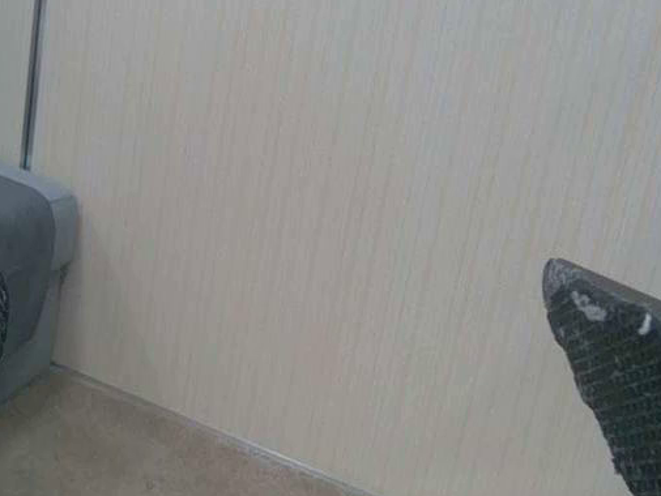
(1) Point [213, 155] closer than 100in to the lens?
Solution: yes
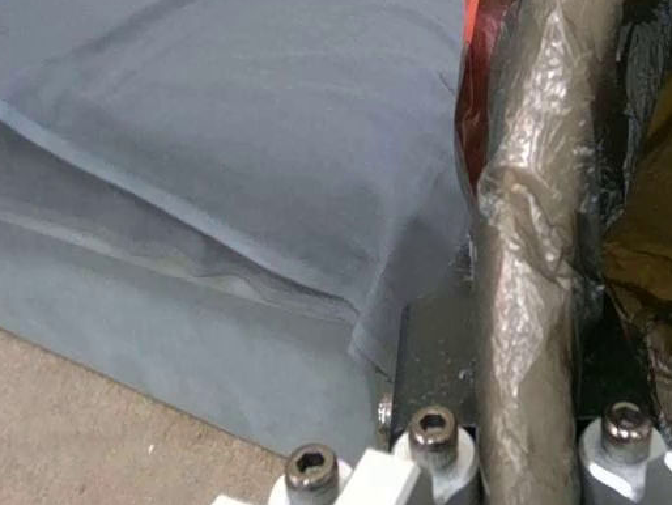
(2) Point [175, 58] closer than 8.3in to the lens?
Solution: no
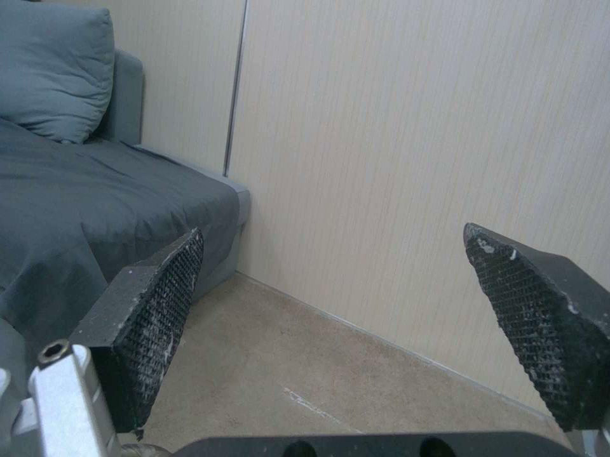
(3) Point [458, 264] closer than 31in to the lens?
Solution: no
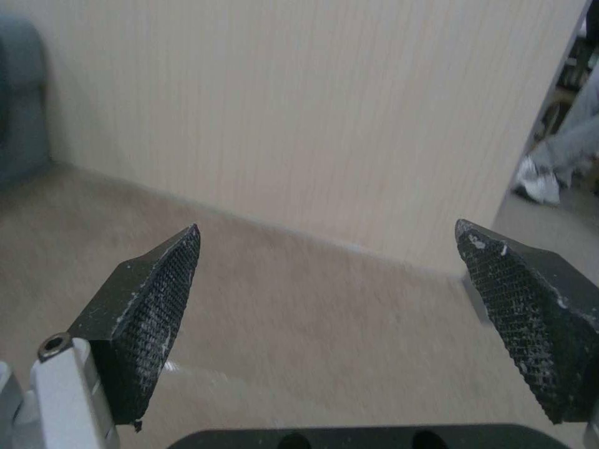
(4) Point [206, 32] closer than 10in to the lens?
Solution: no
